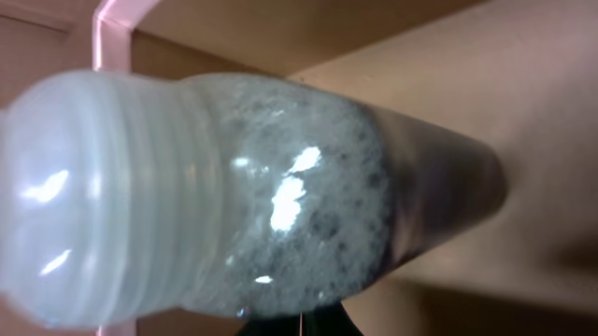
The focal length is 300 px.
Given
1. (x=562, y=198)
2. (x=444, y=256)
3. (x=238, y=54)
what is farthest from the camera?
(x=238, y=54)

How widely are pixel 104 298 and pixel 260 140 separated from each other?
4.4cm

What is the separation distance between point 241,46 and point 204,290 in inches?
4.38

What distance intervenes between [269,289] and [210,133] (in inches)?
1.42

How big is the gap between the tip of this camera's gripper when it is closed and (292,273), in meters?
0.032

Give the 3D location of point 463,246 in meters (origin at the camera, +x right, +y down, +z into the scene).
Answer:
(0.068, 0.033, 0.122)

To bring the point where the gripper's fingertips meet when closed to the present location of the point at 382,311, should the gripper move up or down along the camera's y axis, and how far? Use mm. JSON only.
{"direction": "down", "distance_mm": 35}

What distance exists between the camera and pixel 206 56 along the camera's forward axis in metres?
0.144

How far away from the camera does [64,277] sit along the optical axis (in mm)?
57

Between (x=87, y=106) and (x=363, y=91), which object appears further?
(x=363, y=91)

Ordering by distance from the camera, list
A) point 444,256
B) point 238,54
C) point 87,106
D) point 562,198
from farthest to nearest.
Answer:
point 238,54 → point 444,256 → point 562,198 → point 87,106

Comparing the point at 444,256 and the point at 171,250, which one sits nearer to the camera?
the point at 171,250

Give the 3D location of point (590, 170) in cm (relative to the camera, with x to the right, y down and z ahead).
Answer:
(9.6, 0.1, 9.8)

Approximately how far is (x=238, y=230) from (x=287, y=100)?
3.2 centimetres

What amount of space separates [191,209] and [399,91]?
115mm

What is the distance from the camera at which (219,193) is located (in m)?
0.064

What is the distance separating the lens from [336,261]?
0.067 metres

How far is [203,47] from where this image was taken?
138 mm

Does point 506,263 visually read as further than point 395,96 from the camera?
No

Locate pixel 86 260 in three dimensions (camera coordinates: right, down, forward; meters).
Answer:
(-0.039, 0.018, 0.056)

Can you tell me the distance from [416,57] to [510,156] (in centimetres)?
5.8

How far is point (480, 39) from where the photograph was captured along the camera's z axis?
0.120m

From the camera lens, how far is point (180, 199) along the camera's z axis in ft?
0.199

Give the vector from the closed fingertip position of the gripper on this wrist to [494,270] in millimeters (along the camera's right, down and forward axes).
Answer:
(76, 5, 20)

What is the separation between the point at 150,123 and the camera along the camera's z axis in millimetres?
62

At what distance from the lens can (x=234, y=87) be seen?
2.97 inches

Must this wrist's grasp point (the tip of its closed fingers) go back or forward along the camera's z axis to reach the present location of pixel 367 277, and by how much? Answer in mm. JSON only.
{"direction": "back", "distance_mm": 25}
